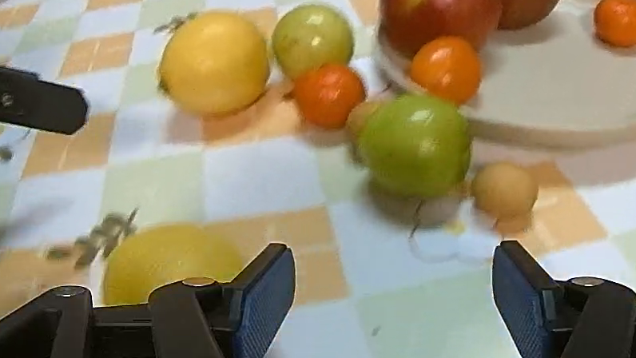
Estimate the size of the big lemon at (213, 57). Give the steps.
True size ≈ 5.5 cm
Edges: (213, 11), (213, 116)
Apparent size = 116 - 11 = 105 px
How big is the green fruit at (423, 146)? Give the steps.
True size ≈ 4.8 cm
Edges: (357, 146), (471, 146)
Apparent size = 471 - 357 = 114 px
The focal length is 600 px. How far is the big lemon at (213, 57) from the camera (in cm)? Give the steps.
Depth = focal length × true size / apparent size = 600 × 5.5 / 105 = 31.4 cm
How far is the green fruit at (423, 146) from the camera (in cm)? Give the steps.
Depth = focal length × true size / apparent size = 600 × 4.8 / 114 = 25.3 cm
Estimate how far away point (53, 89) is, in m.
0.197
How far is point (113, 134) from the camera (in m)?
0.313
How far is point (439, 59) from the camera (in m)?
0.297
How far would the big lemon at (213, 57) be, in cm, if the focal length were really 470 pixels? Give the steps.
Depth = focal length × true size / apparent size = 470 × 5.5 / 105 = 24.6 cm
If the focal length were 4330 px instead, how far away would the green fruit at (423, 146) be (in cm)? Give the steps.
Depth = focal length × true size / apparent size = 4330 × 4.8 / 114 = 182.3 cm
